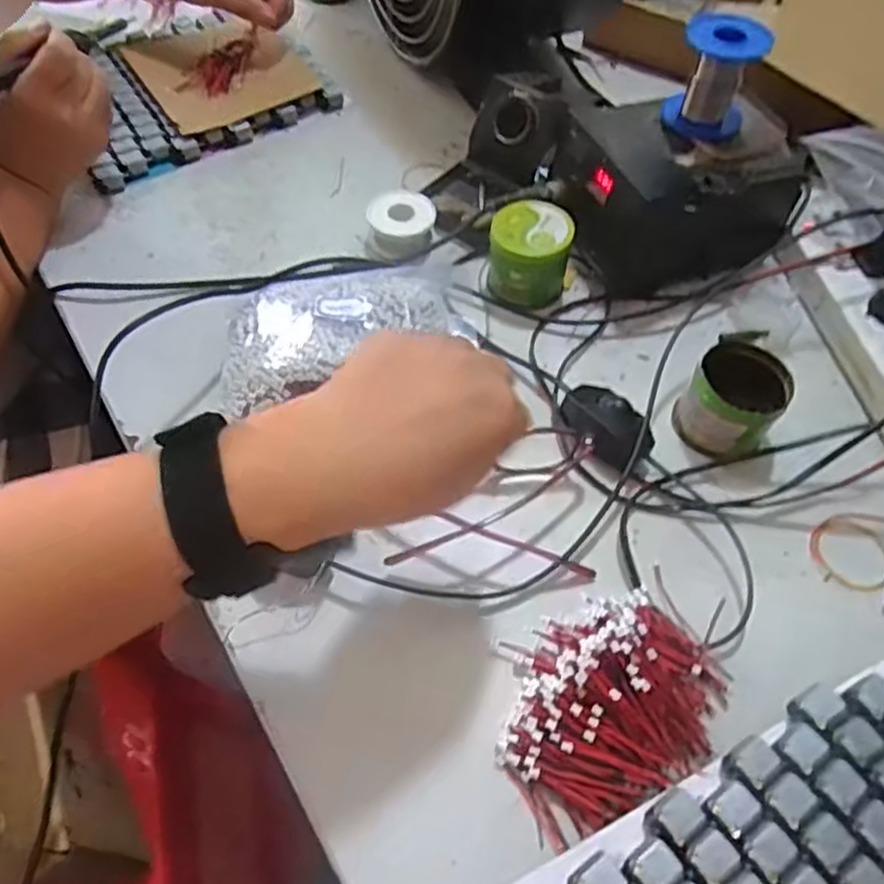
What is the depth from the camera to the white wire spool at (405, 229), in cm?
56.8
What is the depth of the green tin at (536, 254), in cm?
52.8
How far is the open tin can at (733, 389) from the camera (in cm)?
45.7
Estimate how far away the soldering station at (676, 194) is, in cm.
53.7
